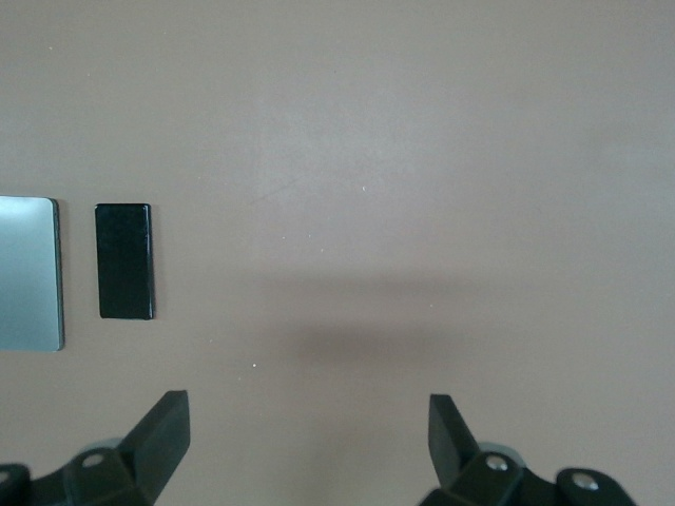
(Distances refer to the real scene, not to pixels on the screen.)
[INFO] measured distance the spot at pixel (15, 247) to the spot at pixel (354, 268): 0.456 metres
[INFO] nearer item, the spot at pixel (570, 478) vs the spot at pixel (199, 163): the spot at pixel (570, 478)
[INFO] the spot at pixel (354, 268) depth from viewpoint: 0.544 metres
[INFO] the spot at pixel (629, 178) depth (from camera): 0.522 metres
[INFO] line length the spot at pixel (419, 16) to the spot at pixel (570, 478): 0.539 metres
[INFO] range to the spot at pixel (15, 247): 0.542 metres
